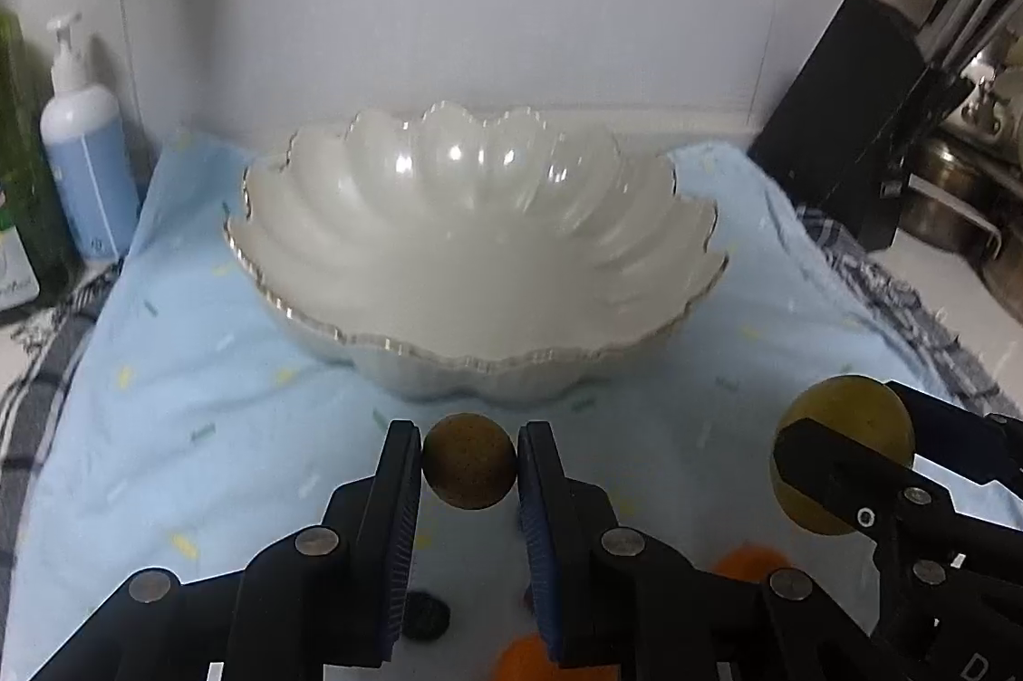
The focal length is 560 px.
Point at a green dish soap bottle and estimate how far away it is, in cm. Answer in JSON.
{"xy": [19, 250], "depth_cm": 28.0}
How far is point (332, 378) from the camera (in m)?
0.28
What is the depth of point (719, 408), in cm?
28.1
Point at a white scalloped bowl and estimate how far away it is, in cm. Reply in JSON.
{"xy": [502, 258], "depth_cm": 37.5}
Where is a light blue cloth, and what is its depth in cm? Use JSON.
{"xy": [205, 438], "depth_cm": 24.6}
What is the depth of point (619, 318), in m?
0.32
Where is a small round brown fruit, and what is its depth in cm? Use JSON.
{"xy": [467, 450], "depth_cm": 12.0}
